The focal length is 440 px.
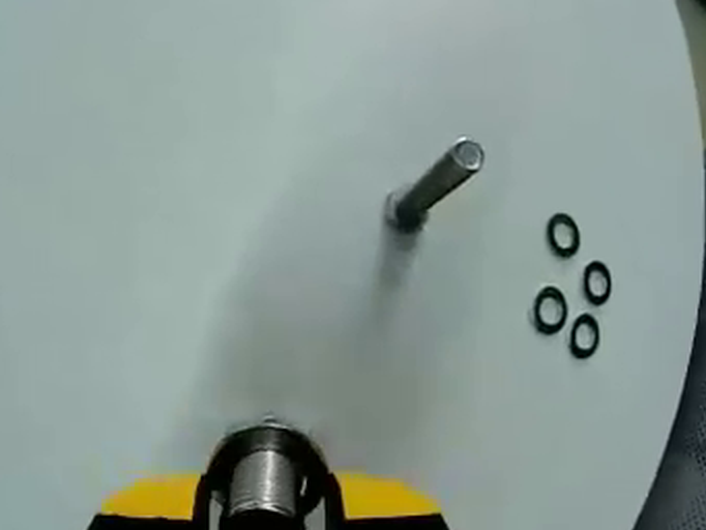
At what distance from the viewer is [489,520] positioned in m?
0.159

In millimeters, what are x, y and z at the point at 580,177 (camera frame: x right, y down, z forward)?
(110, -41, 187)

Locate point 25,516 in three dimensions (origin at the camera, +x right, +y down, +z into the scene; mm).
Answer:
(-132, 109, 124)

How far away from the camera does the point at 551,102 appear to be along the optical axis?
19.0 centimetres

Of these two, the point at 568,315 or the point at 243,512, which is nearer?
the point at 243,512

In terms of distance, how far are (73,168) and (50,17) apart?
0.306 feet

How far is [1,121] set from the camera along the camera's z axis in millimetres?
144

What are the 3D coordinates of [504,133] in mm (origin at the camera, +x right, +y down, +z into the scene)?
(69, -57, 182)

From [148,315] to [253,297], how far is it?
4.0cm

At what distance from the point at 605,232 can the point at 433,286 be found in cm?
9.7

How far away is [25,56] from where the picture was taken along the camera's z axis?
0.150m

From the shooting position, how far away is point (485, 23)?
191 millimetres

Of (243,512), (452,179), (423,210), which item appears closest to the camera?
(243,512)

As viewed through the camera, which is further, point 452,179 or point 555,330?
point 555,330

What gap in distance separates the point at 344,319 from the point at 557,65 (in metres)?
0.172

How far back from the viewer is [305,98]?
6.62 inches

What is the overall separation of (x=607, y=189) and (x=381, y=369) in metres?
0.142

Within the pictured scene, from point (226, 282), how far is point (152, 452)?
7.1cm

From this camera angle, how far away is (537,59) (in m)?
0.193

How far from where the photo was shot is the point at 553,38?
0.199 meters

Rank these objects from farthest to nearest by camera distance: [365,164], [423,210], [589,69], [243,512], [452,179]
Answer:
[589,69] > [365,164] > [423,210] > [452,179] > [243,512]

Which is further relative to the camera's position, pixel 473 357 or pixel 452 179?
pixel 473 357

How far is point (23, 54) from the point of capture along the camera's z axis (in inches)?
5.89
